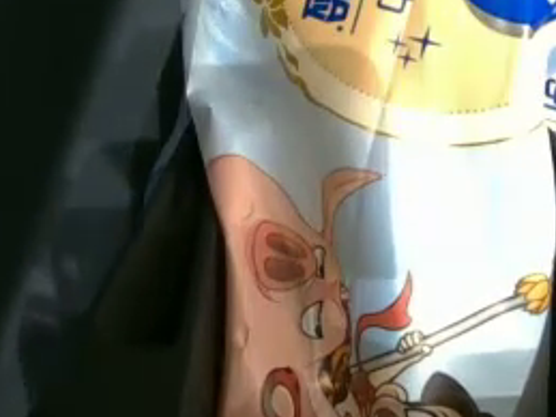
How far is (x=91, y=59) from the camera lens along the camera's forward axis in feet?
0.81

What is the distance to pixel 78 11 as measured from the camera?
24.9 centimetres

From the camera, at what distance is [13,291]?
244 millimetres

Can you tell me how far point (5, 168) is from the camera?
0.811ft

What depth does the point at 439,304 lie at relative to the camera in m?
0.08

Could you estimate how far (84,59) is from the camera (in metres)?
0.25

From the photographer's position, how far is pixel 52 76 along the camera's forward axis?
0.25 metres
